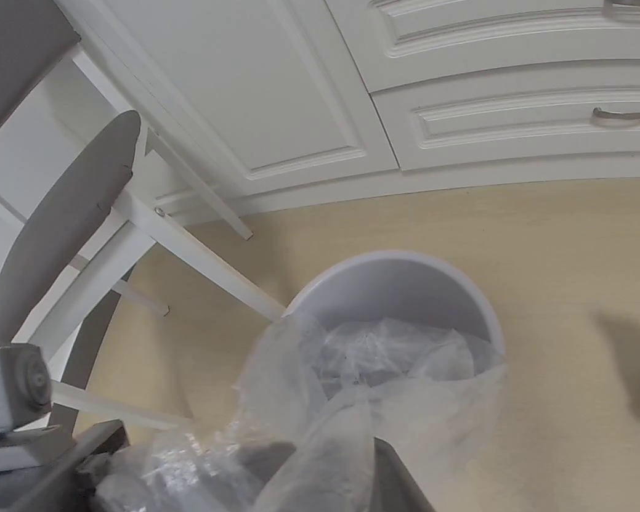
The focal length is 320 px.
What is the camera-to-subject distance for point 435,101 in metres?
0.46

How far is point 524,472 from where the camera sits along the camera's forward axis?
0.32 m

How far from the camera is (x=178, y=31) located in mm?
442

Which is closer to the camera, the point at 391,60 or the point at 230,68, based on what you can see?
the point at 391,60

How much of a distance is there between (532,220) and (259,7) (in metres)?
0.56

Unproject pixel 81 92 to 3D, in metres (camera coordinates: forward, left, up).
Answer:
(0.580, 0.535, 0.365)

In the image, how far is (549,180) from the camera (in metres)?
0.52

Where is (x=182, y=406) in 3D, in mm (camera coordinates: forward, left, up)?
(659, 321, -336)

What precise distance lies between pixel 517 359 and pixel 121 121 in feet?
2.42

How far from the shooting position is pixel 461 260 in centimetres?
53.8

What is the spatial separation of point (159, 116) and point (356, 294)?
1.894 feet

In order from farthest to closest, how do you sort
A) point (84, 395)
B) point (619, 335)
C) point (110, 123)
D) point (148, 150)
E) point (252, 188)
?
point (252, 188) → point (148, 150) → point (110, 123) → point (84, 395) → point (619, 335)

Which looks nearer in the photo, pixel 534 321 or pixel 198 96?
pixel 534 321

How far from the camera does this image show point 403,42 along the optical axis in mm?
388

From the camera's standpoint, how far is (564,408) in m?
0.34

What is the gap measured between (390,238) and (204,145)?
0.45 m

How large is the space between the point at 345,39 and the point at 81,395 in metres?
0.67

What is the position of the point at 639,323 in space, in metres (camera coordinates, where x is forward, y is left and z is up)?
(0.333, -0.472, -0.093)

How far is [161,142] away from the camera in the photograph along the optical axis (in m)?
0.61

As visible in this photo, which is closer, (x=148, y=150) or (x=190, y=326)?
(x=148, y=150)

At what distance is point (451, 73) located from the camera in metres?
0.40

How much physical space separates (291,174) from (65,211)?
1.560 feet

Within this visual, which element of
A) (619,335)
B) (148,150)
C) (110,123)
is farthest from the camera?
(148,150)
